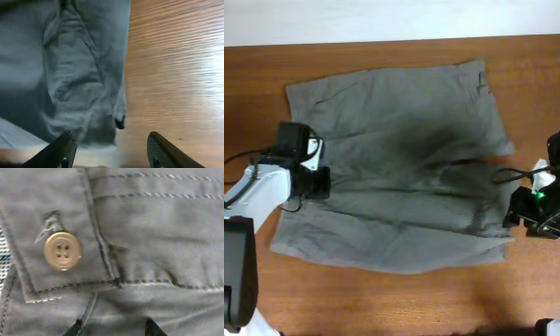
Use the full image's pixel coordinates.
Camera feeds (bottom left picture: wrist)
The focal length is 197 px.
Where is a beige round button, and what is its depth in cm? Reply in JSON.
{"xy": [62, 251], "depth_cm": 9.2}
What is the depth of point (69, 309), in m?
0.098
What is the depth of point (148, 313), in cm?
10.4
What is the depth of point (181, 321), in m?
0.107
